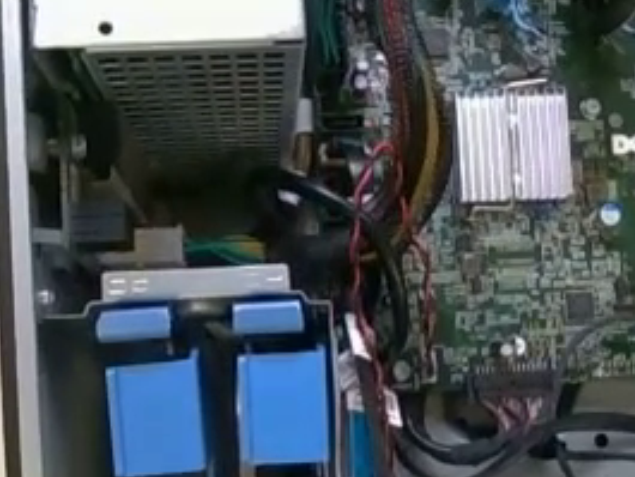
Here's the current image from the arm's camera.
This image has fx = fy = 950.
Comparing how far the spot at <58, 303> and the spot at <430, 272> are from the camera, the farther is the spot at <430, 272>.
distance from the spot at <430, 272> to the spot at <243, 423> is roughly 15.9 cm
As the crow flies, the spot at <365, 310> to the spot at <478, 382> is 6.4 cm.
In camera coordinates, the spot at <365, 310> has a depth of 32.4 cm.
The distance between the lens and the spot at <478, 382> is 35.9 cm.
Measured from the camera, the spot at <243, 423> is 22.1 cm away.
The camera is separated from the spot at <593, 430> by 36.1 cm.
